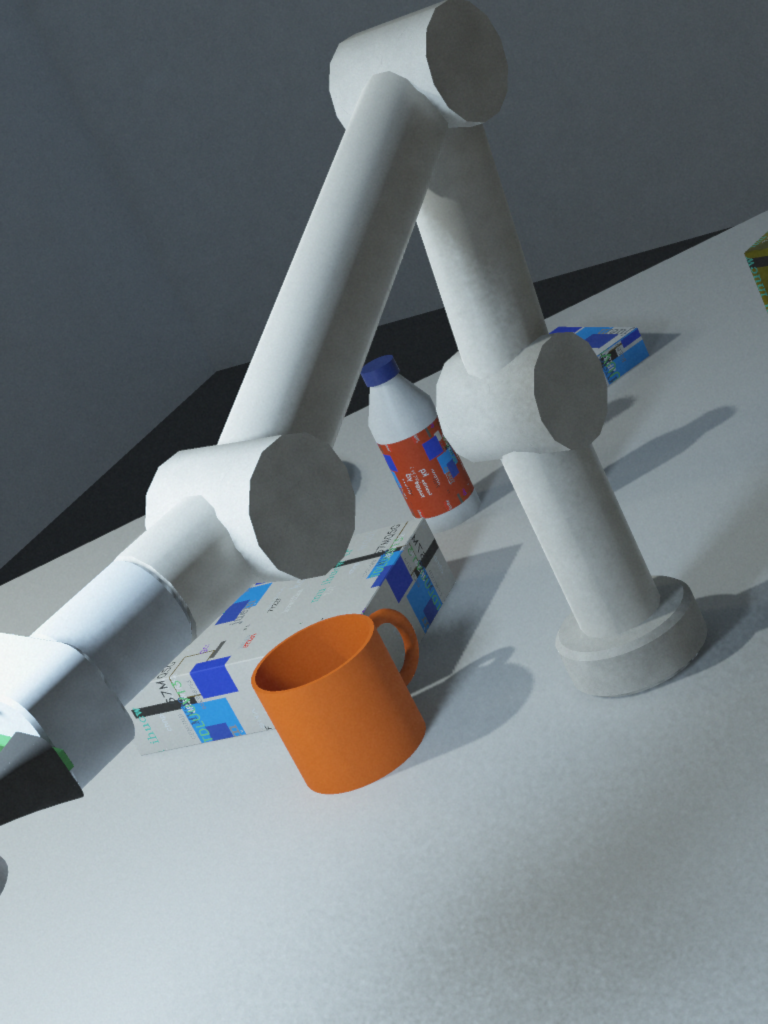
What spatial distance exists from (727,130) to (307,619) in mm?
3397

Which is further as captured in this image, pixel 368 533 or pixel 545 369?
pixel 368 533

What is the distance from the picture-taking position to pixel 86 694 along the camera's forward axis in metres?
0.770

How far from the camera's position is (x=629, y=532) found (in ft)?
3.646

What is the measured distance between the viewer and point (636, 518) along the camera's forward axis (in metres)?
1.337

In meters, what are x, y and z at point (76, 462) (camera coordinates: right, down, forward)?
(-0.864, -0.139, 5.020)

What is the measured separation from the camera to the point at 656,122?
447.2 cm

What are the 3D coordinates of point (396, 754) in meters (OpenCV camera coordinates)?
(0.008, 0.158, 1.162)

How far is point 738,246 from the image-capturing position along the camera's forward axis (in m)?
1.797

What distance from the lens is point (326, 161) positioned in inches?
195.74

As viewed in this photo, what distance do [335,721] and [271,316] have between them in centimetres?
31.8

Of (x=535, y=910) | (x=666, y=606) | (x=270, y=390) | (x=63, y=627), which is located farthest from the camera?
(x=666, y=606)

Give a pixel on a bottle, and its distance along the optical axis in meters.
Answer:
[417, 448], 1.453 meters

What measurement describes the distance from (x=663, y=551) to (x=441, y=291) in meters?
0.310

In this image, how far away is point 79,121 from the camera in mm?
5254

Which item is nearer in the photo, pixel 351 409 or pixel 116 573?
pixel 116 573

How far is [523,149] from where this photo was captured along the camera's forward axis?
4678 mm

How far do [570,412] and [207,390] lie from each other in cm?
441.2
